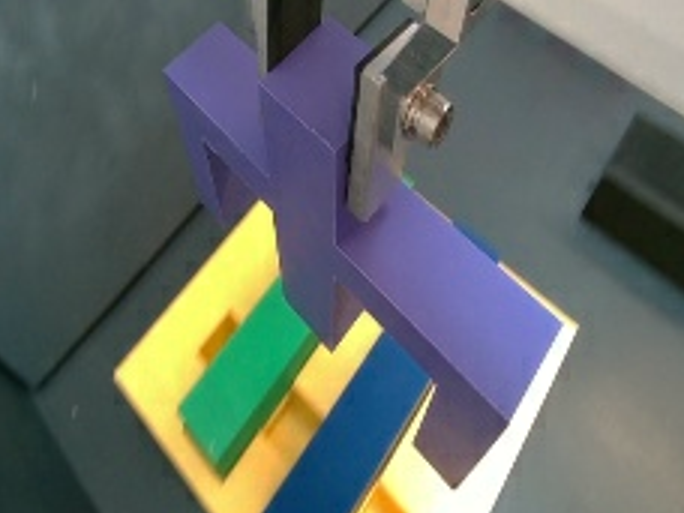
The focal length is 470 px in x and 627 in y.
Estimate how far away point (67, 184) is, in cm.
38.4
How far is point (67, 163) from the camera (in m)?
0.383
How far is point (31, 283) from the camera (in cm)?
37.4
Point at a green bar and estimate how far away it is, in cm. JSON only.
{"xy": [262, 361], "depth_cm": 29.8}
